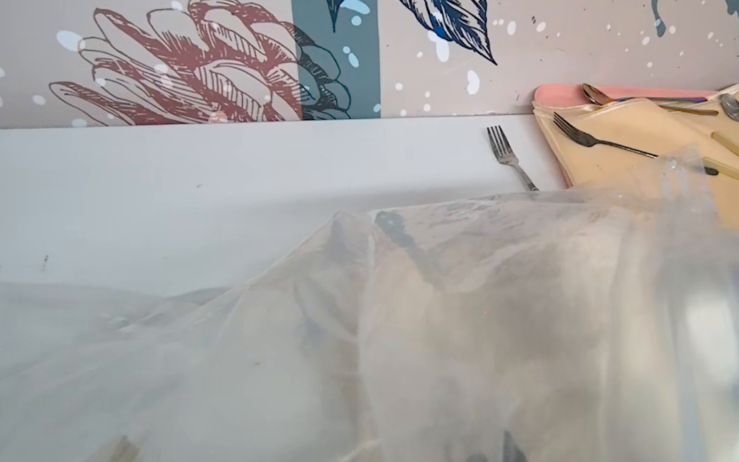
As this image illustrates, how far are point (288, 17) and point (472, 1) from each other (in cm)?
19.2

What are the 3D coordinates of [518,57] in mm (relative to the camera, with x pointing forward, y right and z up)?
(550, 183, 200)

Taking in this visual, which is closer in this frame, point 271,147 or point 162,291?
point 162,291

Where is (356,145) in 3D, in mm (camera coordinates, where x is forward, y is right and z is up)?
(518, -9, 85)

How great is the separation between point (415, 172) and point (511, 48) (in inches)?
7.75

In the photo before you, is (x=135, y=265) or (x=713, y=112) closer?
(x=135, y=265)

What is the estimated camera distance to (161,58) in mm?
521

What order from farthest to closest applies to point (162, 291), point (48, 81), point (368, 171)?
1. point (48, 81)
2. point (368, 171)
3. point (162, 291)

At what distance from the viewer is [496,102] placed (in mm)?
586

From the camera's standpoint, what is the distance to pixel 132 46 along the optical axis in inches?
20.13

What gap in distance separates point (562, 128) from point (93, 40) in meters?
0.473

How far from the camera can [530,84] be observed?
57.5cm

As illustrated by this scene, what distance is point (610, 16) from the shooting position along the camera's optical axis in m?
0.524

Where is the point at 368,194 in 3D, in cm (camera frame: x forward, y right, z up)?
(47.3, 0.4, 3.4)

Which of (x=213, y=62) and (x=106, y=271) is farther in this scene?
(x=213, y=62)

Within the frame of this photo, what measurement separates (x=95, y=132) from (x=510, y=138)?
411 millimetres

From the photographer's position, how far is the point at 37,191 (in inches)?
18.80

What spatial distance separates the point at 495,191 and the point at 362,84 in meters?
0.196

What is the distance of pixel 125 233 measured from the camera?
1.468 ft

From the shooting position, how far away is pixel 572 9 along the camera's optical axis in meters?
0.513

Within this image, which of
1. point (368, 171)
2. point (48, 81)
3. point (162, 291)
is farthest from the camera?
point (48, 81)

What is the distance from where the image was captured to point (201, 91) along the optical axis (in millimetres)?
546

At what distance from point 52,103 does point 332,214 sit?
0.295m
